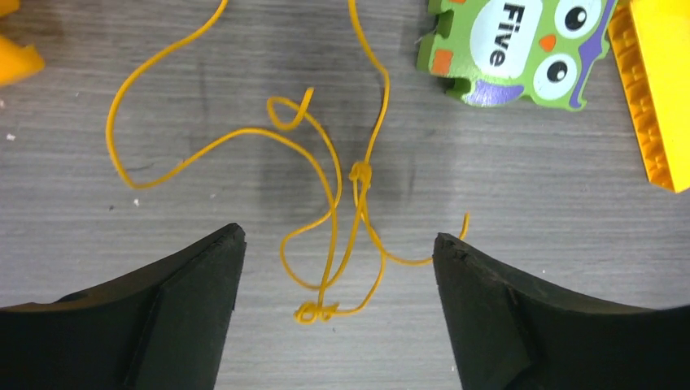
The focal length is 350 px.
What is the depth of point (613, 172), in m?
0.177
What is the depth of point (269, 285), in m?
0.191
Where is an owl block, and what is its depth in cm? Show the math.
Location: (518, 48)
Edge pixels: (418, 55), (604, 55)
Size in the image = 604 - 418 = 186 px
Actual size ≈ 7.2 cm
Depth = focal length · actual size / size in the image = 350 · 7.2 / 186 = 13.5 cm
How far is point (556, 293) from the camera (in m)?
0.081
